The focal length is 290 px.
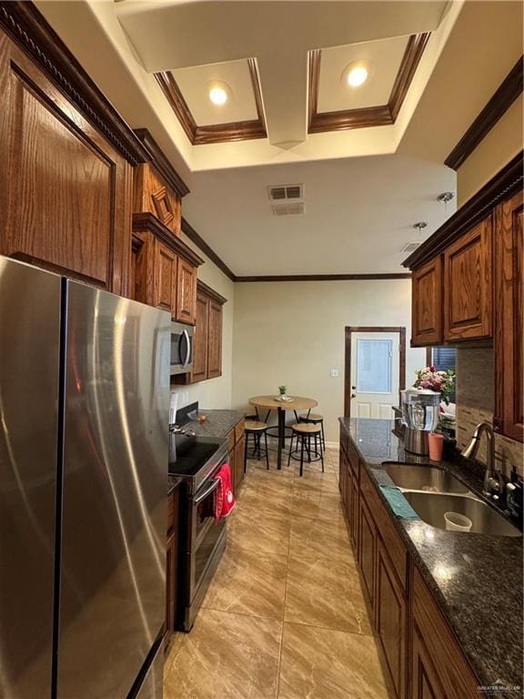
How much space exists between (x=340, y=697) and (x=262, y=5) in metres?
3.11

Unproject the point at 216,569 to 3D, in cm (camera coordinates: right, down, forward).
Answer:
(-34, 166, 220)

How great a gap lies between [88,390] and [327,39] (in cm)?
176

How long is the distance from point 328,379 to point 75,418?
15.7 feet

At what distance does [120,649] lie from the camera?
0.97m

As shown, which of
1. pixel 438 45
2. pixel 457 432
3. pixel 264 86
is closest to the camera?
pixel 438 45

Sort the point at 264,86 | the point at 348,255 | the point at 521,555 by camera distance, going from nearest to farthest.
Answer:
1. the point at 521,555
2. the point at 264,86
3. the point at 348,255

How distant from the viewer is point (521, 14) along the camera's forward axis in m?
1.14

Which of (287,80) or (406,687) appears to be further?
(287,80)

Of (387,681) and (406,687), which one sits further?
(387,681)

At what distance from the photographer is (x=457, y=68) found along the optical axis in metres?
1.37

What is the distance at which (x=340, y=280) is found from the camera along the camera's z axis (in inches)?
204

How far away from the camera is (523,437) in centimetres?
105

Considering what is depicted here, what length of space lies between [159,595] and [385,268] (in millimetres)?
4880

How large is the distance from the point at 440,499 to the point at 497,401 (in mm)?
710

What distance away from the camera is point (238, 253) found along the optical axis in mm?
4121

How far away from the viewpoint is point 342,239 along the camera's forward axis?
11.8 ft

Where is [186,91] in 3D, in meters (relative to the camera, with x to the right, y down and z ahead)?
(-0.47, -1.58, 1.78)

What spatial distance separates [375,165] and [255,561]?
313 cm

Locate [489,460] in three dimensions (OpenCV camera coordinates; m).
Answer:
(1.17, 0.57, 1.49)

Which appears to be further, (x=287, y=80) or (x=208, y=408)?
(x=208, y=408)

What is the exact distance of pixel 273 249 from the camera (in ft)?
13.0

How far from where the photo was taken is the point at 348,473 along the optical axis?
266 cm
